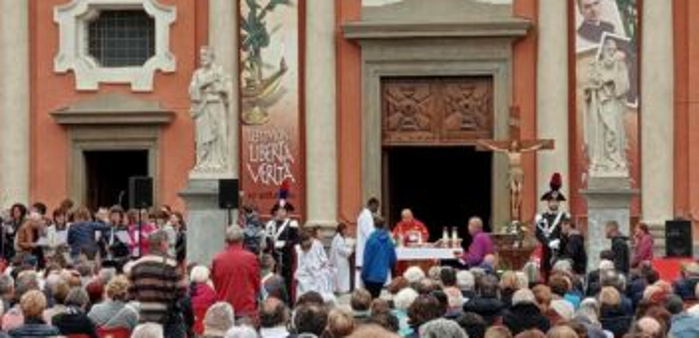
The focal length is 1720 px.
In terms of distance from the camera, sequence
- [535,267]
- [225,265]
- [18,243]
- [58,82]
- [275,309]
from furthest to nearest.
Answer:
[58,82] → [18,243] → [535,267] → [225,265] → [275,309]

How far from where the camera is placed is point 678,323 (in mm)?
13916

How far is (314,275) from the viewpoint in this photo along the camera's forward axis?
81.7 feet

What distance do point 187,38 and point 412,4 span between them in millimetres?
4391

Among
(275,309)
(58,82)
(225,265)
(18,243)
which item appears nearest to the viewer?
(275,309)

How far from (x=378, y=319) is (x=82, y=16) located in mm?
21907

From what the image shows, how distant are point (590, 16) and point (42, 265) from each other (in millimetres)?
10870

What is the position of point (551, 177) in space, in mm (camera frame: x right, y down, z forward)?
(3654, 162, 31173)

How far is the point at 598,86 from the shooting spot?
93.2 feet

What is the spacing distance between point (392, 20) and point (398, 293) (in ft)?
49.1

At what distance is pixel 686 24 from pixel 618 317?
17.6 m

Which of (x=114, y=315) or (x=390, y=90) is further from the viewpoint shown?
(x=390, y=90)

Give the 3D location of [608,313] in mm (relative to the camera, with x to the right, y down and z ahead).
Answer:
(2278, 1265, 15090)

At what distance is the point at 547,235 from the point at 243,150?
303 inches

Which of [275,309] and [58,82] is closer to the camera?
[275,309]

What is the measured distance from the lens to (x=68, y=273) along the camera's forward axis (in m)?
18.0

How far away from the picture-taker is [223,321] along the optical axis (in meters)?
11.9

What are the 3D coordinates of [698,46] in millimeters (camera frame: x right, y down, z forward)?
(6416, -2248, 31694)

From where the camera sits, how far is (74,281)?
55.9 feet

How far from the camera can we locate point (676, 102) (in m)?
31.8

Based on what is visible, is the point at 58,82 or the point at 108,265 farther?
the point at 58,82

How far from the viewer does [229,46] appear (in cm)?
3232

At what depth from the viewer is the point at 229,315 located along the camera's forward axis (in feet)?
38.9
